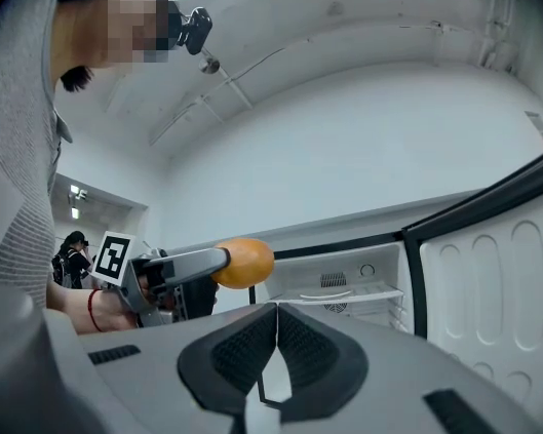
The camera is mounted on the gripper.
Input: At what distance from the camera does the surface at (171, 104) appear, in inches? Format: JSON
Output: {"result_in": 68.4}
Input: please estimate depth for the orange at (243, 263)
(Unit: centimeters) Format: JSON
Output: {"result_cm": 17.7}
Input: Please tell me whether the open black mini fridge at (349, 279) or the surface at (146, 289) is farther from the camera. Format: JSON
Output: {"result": "open black mini fridge at (349, 279)"}
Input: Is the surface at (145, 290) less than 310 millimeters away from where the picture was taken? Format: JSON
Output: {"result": true}
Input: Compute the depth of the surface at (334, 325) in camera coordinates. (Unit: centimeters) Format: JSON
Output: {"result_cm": 6.8}
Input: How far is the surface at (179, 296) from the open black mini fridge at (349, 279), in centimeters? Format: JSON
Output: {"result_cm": 50.0}
